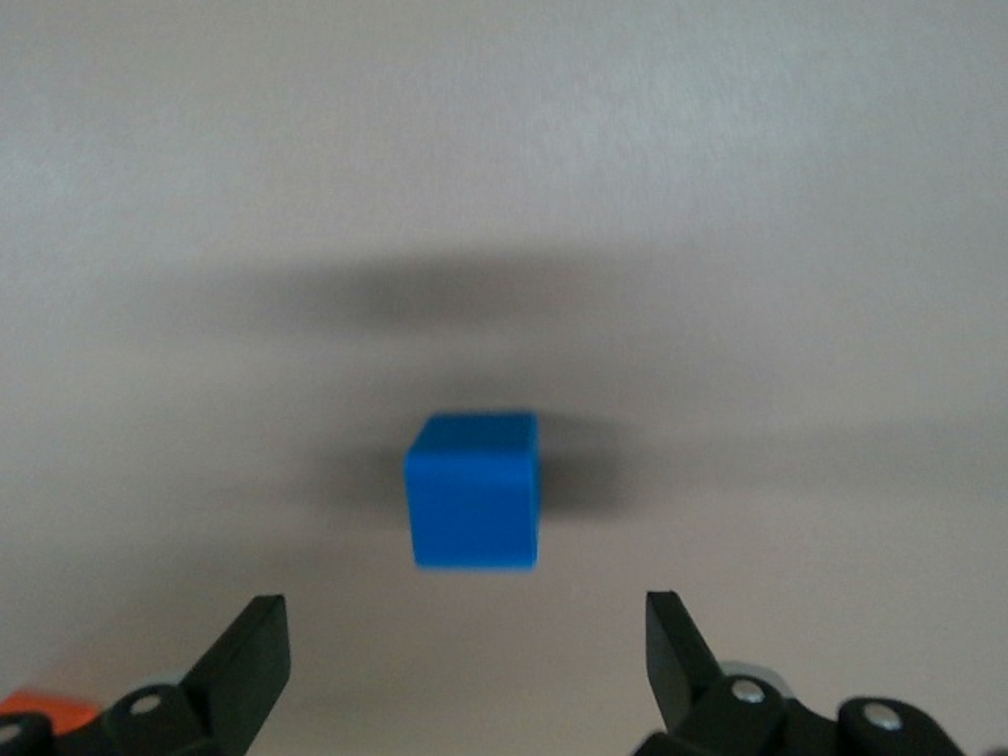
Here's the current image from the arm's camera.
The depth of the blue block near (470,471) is 9.0 in.
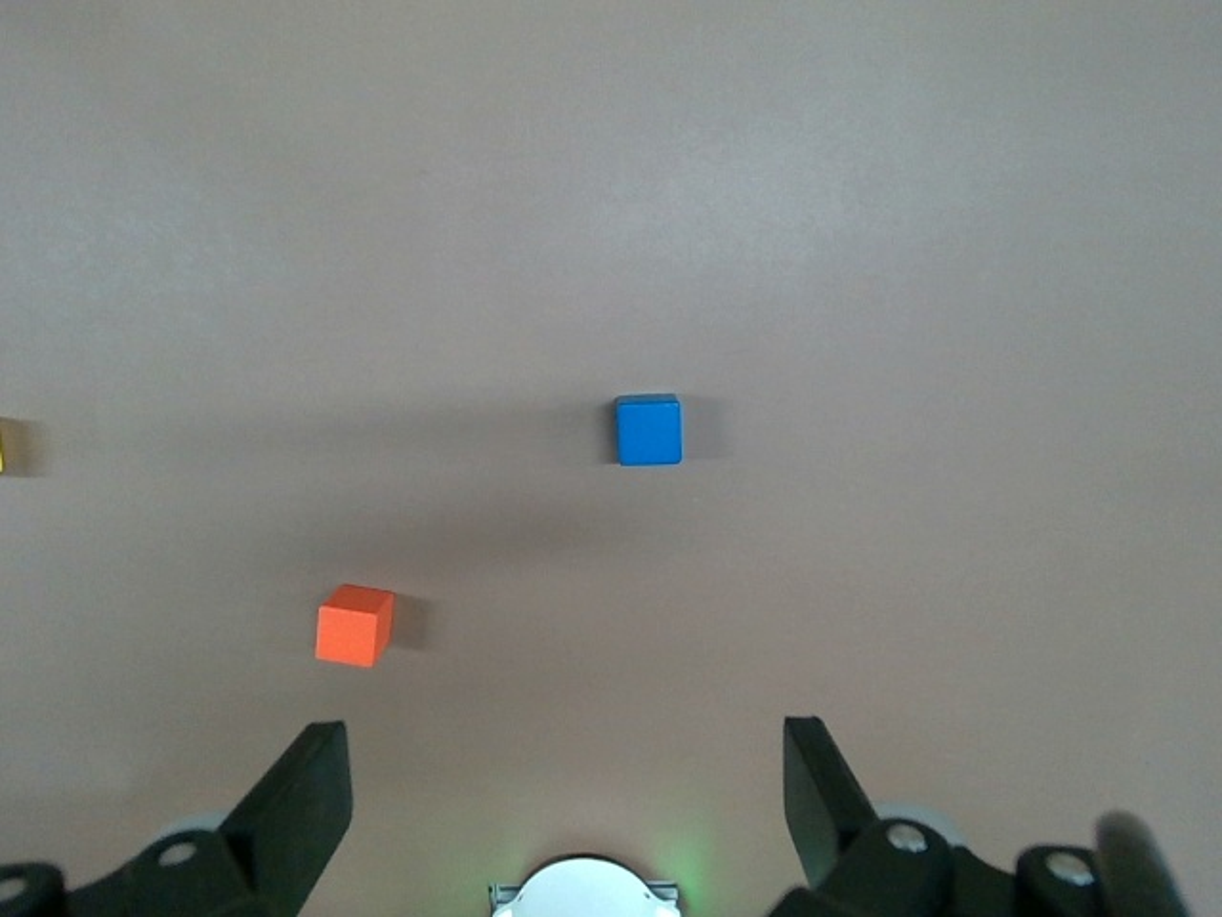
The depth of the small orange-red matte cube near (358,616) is 24.3 in.
